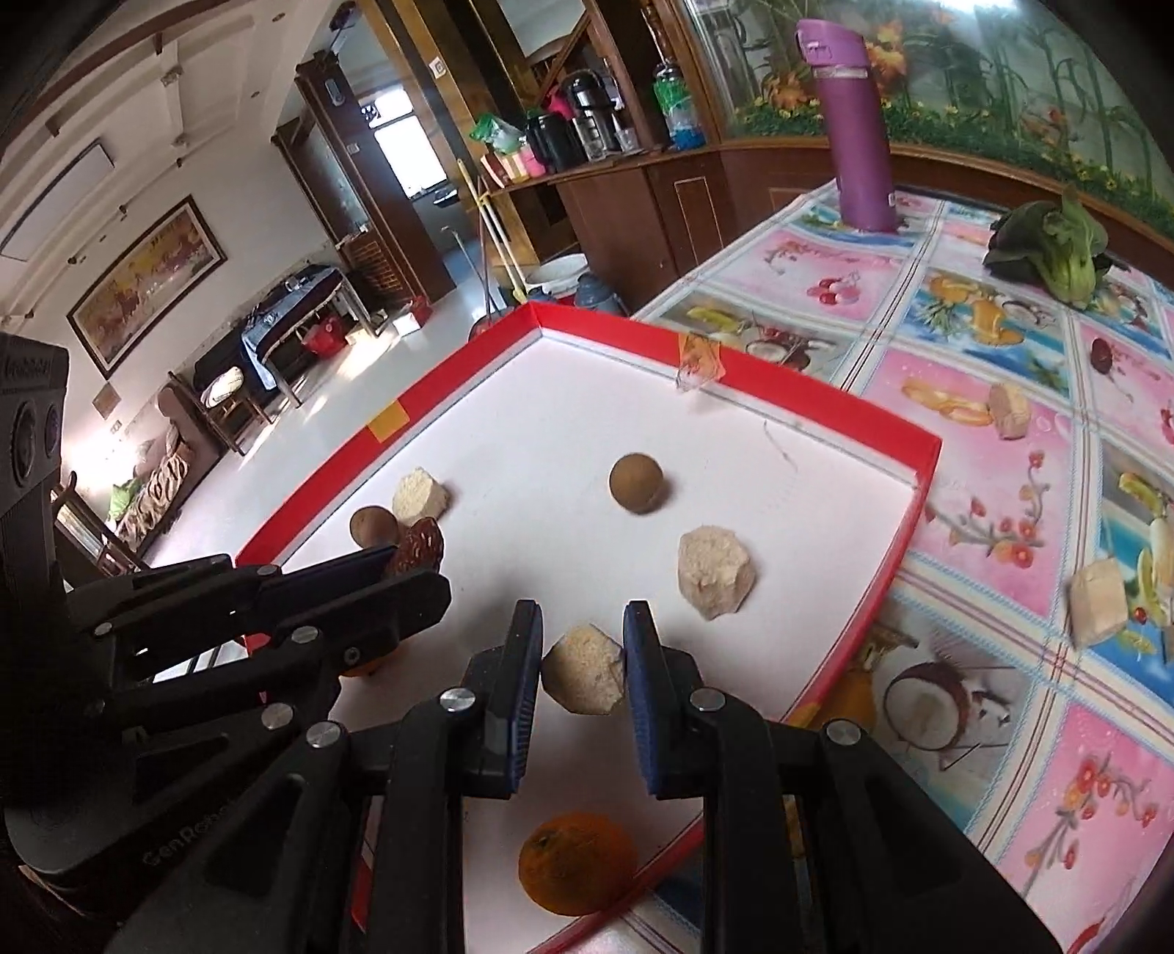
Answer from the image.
Looking at the brown round fruit @ (637, 478), how wide is it?
2.0 centimeters.
Any idea how far the brown round fruit @ (637, 478) is from the beige chunk @ (715, 571)?
A. 2.5 centimeters B. 0.6 centimeters C. 4.9 centimeters D. 1.3 centimeters
C
The brown round fruit @ (637, 478) or the beige chunk @ (715, 571), which one's closer?
A. the beige chunk B. the brown round fruit
A
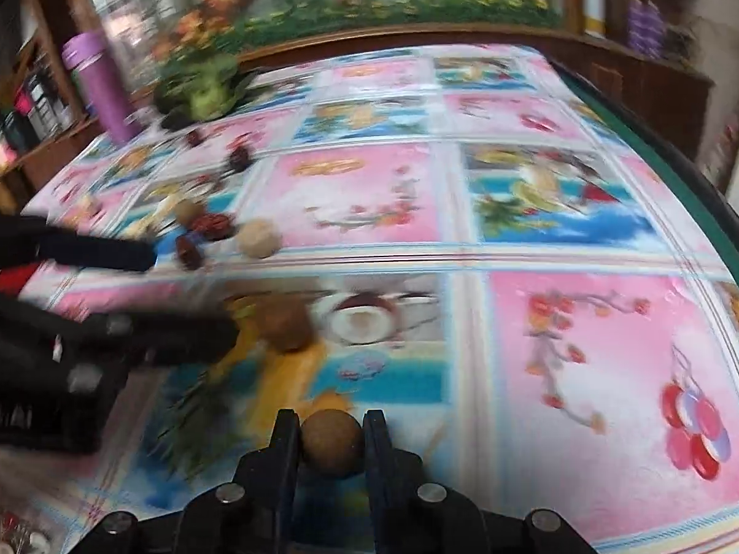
Looking at the beige chunk @ (258, 238), how wide is it?
A. 2.4 centimeters B. 4.5 centimeters
A
Any idea how far the beige chunk @ (258, 238) is from the small round brown fruit @ (332, 443)?
A. 24.4 centimeters B. 13.2 centimeters
B
The small round brown fruit @ (332, 443) or the beige chunk @ (258, 238), which one's closer?
A. the beige chunk B. the small round brown fruit
B
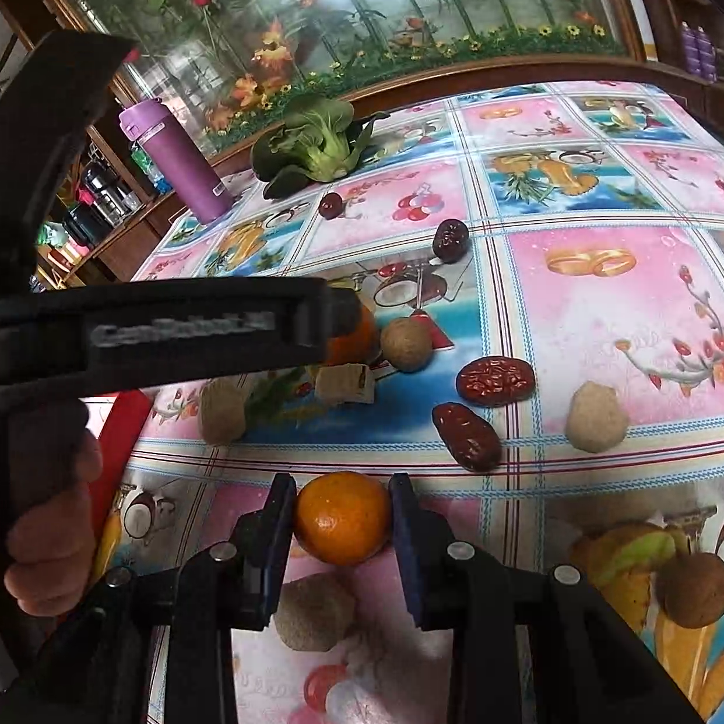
Looking at the small round brown fruit @ (405, 336), how wide is it?
A. 2.2 centimeters B. 7.5 centimeters C. 4.0 centimeters D. 14.0 centimeters
A
Any idea how far the purple flask @ (149, 123) is from the small round brown fruit @ (405, 336)?
A. 182.7 centimeters B. 91.8 centimeters C. 46.1 centimeters
C
The small round brown fruit @ (405, 336) or the purple flask @ (149, 123), which one's closer?
A. the purple flask B. the small round brown fruit
B
